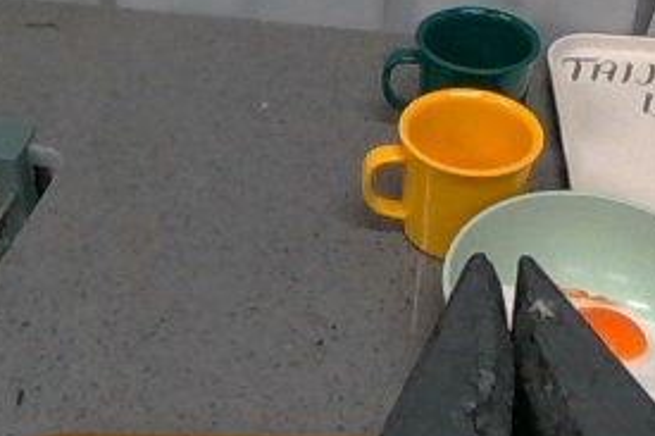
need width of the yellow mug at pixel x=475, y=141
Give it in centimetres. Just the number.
9.0
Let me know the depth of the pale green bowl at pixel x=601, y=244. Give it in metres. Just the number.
0.481
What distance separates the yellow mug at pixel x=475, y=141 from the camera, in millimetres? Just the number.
535
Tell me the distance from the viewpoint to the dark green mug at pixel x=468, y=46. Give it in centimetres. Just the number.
61.1
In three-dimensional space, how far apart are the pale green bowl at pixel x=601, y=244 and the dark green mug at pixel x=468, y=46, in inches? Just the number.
7.1
